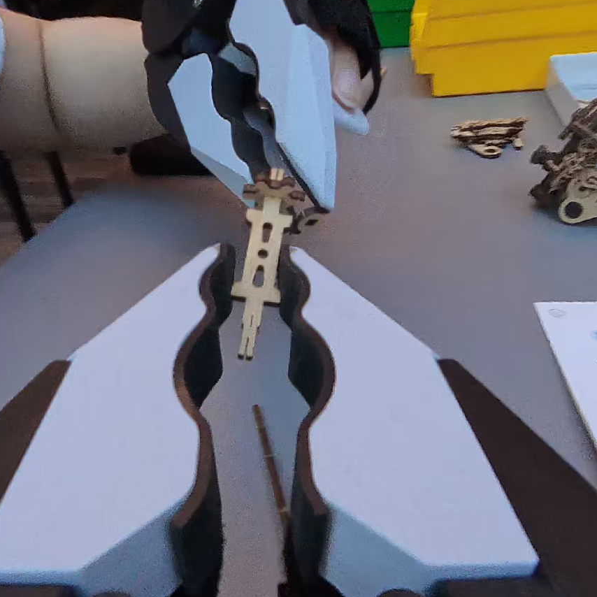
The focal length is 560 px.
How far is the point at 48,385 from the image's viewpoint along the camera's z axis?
0.287ft

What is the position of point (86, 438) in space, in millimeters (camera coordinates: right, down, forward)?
(-31, 20, 78)

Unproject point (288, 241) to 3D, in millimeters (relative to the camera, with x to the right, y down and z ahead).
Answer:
(-9, -38, 373)

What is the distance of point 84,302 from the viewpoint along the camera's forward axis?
335mm

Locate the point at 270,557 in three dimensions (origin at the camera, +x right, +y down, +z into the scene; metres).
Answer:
(-0.011, 0.088, 0.193)

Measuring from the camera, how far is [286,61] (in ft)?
0.631

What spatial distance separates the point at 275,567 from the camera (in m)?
0.190

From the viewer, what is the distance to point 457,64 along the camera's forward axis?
0.575 metres

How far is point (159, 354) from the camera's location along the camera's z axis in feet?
0.310

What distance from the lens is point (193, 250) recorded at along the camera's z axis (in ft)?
1.239

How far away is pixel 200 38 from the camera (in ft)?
0.780

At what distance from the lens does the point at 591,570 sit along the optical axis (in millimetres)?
66
